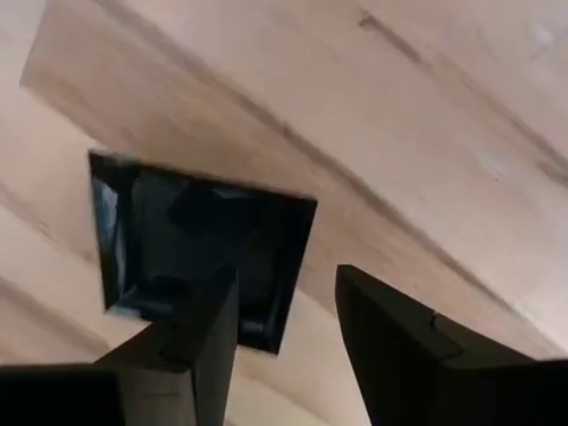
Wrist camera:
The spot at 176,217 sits 0.128 metres from the camera.
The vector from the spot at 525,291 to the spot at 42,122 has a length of 0.161 metres.
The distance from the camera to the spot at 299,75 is 0.099 metres.
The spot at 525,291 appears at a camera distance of 0.124 metres.
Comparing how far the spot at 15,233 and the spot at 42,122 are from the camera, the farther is the spot at 15,233.
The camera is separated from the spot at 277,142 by 0.109 metres.
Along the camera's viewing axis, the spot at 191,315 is 0.072 metres out.
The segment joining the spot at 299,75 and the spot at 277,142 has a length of 0.019 metres.
